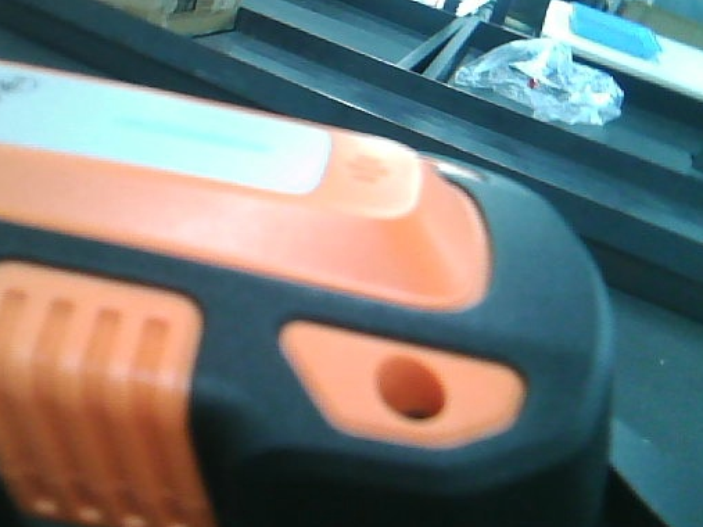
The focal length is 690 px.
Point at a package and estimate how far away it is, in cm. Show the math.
Location: (534, 71)
Opposite edges: (487, 54), (620, 110)
Size in pixels = sqrt((620 - 487)^2 + (110 - 54)^2) = 144 px
True size: about 27.3 cm
Distance from the camera = focal length * true size / size in pixels = 690 * 27.3 / 144 = 130.8 cm
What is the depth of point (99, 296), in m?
0.06
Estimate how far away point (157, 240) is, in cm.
6.7
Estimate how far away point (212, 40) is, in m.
0.92
